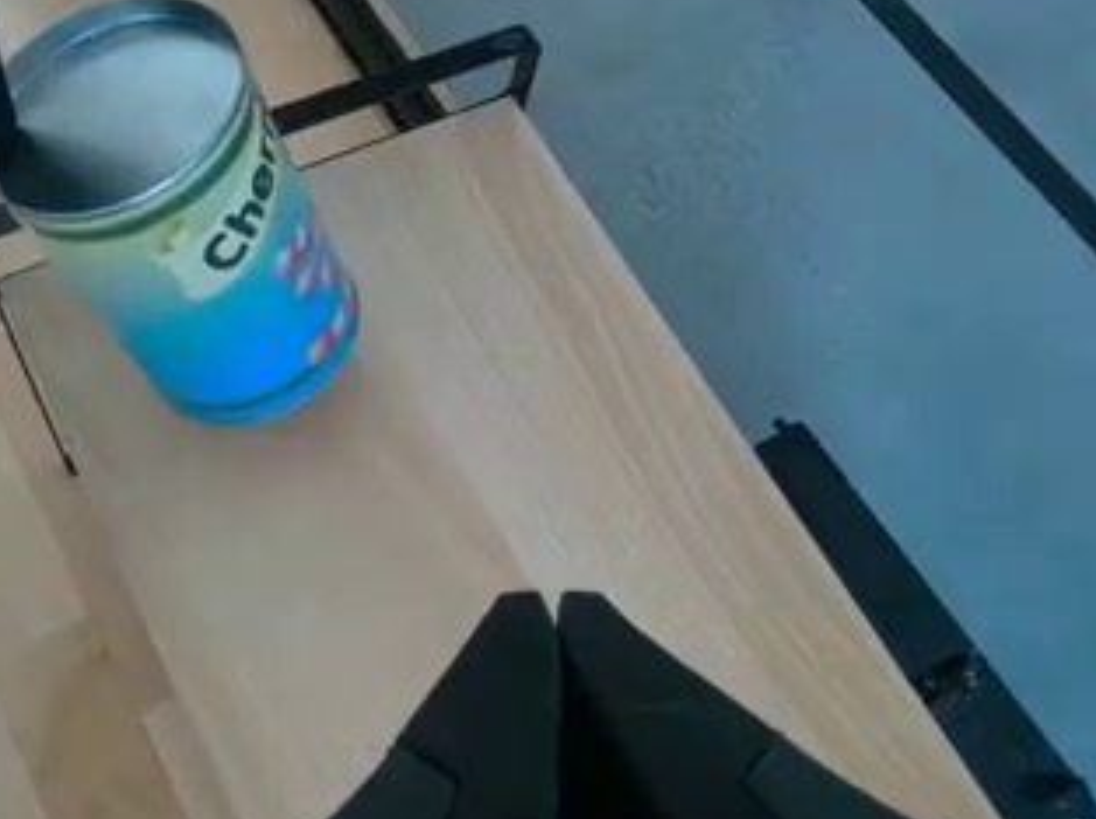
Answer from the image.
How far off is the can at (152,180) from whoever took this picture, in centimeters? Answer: 25.6 cm.
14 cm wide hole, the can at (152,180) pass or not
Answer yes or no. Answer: Yes.
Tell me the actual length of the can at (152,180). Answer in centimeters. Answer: 11.7 cm.
